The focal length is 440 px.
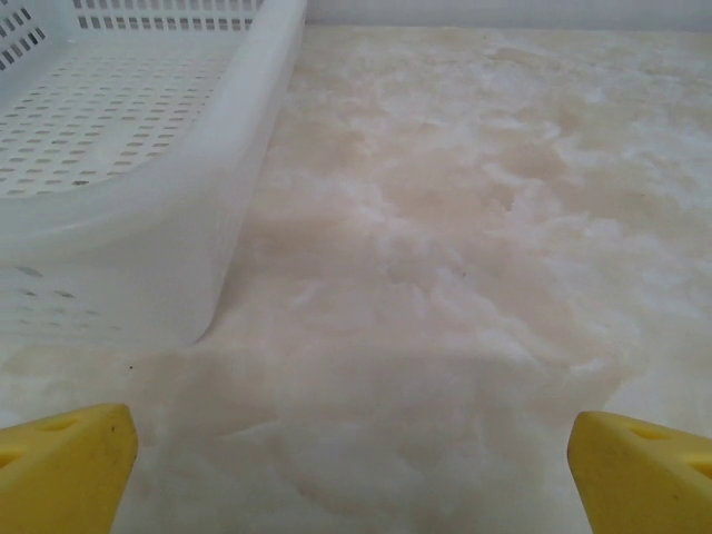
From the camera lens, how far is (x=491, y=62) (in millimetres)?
341

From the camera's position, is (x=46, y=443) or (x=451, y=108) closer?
(x=46, y=443)

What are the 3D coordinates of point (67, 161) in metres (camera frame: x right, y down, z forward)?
(-0.168, -0.065, 0.259)

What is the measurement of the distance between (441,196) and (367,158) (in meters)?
0.052

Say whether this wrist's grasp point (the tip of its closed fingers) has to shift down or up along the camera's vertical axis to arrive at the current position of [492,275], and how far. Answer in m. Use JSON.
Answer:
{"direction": "up", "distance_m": 0.032}

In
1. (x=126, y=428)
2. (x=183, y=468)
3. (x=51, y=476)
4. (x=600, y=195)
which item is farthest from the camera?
(x=600, y=195)

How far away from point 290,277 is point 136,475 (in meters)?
0.097

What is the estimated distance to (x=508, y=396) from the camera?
0.162 meters

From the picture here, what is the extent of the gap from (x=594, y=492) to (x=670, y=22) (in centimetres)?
45.5

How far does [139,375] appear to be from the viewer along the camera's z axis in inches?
6.64

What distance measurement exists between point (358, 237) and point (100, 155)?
17.1cm

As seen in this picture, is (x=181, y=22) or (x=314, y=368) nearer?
(x=314, y=368)

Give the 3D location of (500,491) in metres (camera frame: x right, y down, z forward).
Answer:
(0.049, 0.071, 0.141)

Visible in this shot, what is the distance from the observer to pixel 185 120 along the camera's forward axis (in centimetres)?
28.8

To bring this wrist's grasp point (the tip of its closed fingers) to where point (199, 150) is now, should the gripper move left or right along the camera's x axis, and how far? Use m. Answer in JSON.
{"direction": "left", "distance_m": 0.040}

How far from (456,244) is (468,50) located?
0.739 ft

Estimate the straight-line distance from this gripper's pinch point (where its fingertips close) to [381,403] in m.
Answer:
0.069

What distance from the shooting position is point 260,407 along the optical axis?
16.0 cm

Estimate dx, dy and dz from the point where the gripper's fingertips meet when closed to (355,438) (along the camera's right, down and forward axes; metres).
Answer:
(0.002, 0.024, 0.059)

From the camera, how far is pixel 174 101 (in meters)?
0.304

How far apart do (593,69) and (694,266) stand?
203 mm

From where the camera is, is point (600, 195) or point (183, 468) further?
point (600, 195)

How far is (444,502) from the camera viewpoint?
13.9cm

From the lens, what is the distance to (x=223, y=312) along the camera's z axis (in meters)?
0.188

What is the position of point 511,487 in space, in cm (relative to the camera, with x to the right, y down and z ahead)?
(5.3, 7.1, 14.1)

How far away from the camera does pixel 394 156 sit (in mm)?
261

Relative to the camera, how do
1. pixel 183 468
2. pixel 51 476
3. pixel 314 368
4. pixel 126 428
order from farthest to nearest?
pixel 314 368
pixel 183 468
pixel 126 428
pixel 51 476
